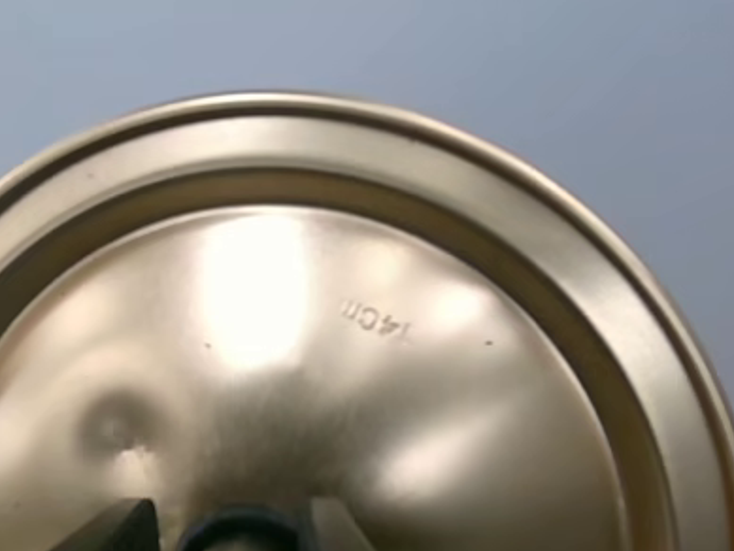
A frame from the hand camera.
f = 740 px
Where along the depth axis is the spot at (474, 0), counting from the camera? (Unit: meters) 0.374 m
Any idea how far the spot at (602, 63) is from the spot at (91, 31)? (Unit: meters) 0.264 m
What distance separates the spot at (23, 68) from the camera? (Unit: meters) 0.405 m
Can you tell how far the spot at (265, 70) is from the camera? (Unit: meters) 0.396 m
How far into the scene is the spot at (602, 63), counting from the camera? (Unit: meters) 0.382 m
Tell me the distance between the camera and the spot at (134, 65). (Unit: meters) 0.400 m
